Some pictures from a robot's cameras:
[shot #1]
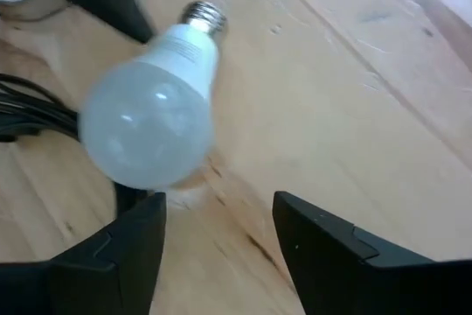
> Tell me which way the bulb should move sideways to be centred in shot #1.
right
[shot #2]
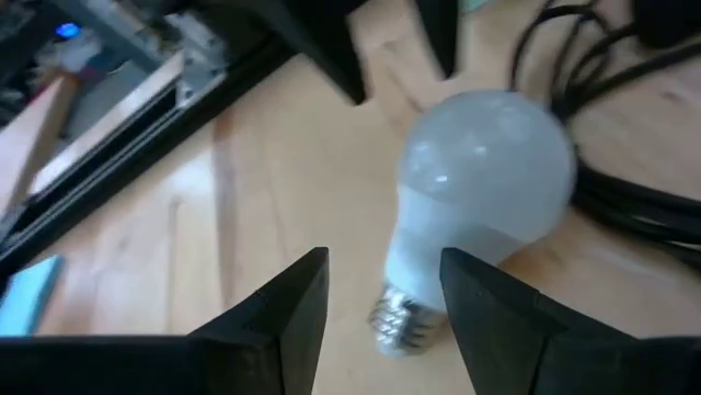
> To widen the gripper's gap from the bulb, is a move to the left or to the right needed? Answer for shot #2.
left
